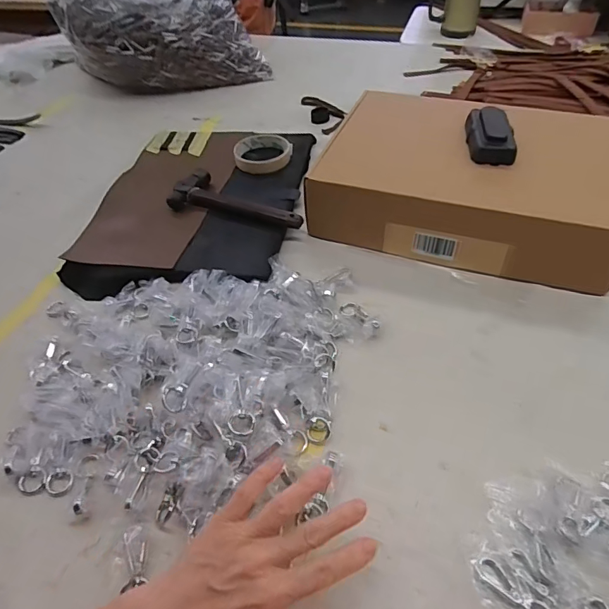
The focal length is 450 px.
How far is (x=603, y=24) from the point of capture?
3.719 feet

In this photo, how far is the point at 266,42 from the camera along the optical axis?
1.100 metres

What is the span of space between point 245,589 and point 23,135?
0.884 m

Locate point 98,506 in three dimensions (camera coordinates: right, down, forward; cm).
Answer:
(-16.9, 16.6, 37.1)

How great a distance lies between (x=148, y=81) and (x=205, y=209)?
45.5 centimetres

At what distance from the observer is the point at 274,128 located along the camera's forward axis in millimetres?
798

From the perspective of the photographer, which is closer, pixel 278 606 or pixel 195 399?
pixel 278 606

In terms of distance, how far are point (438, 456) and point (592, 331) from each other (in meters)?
0.214

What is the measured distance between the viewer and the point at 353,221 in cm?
56.0

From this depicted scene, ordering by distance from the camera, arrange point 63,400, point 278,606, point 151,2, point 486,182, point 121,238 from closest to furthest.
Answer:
point 278,606 < point 63,400 < point 486,182 < point 121,238 < point 151,2

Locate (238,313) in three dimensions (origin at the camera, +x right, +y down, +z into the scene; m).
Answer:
(-0.070, 0.010, 0.477)

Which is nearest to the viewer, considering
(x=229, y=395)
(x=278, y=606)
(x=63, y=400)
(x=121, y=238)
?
(x=278, y=606)

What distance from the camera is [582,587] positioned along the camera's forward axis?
30.5cm

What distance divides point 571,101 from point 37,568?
2.971 ft

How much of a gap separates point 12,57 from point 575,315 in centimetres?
118.6

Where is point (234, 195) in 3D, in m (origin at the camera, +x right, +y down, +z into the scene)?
(-0.099, -0.154, 0.650)

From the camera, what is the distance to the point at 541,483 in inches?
14.09

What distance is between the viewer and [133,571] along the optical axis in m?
0.332

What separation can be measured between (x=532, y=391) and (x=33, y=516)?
0.452 metres

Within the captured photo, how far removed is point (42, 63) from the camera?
3.366 feet

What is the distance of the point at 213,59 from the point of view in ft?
2.954

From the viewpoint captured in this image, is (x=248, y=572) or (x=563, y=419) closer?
(x=248, y=572)

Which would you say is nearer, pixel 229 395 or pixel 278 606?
pixel 278 606
